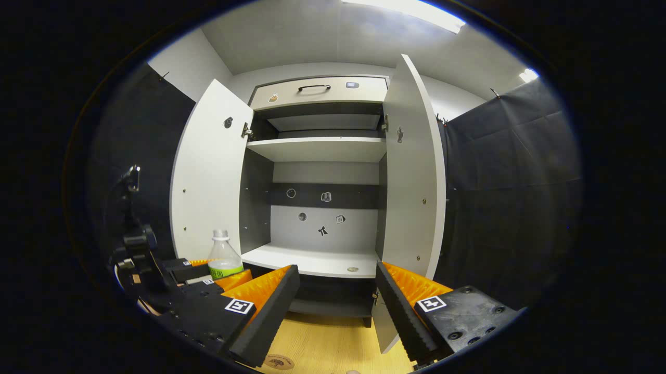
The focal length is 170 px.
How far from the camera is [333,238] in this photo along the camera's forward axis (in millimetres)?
673

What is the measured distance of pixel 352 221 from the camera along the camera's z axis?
67.0 cm

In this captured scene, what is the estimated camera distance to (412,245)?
0.782 feet

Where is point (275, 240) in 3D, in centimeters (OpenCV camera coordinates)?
(-26.7, 25.6, 69.4)

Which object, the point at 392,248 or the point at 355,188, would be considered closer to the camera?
the point at 392,248

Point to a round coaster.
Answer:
(278, 362)

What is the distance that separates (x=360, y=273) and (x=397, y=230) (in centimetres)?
21.1

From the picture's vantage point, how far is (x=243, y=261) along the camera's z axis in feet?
1.490

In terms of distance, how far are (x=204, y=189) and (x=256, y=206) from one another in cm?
27.7

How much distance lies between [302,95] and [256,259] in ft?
2.151

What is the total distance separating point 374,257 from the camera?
22.42 inches

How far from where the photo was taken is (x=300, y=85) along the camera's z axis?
48.2 cm

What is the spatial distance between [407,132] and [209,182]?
0.478 meters

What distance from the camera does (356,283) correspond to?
0.693 m

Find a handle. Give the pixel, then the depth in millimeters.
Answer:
(315,88), 477 millimeters

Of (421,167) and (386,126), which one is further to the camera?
(386,126)

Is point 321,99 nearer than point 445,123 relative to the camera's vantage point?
Yes

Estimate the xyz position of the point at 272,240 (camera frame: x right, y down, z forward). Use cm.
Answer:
(-28.0, 25.4, 69.5)

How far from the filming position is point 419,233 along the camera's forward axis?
224 millimetres
